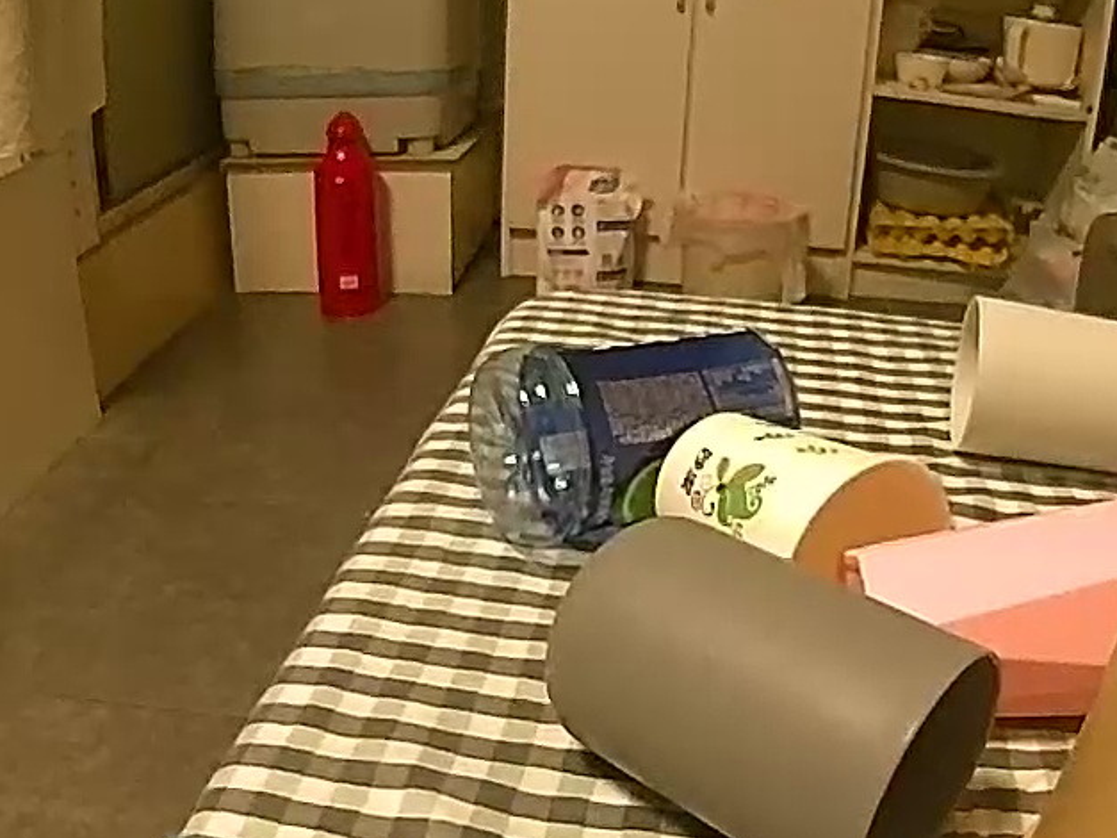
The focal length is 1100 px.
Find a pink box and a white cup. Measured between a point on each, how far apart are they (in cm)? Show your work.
Pink box: at (1018, 589), depth ≈ 29.8 cm
White cup: at (1068, 387), depth ≈ 44.6 cm
Difference in the image plane ≈ 10.5 cm
Depth difference = 44.6 − 29.8 = 14.8 cm
Total distance = √(difference in the image plane² + depth difference²) = √(10.5² + 14.8²) = 18.1 cm
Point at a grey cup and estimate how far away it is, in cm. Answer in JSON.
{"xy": [766, 731], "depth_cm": 24.0}
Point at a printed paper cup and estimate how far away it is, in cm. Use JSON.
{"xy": [800, 487], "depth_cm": 31.8}
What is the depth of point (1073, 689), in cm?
30.6
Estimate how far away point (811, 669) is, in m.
0.241
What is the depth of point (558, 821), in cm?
28.0
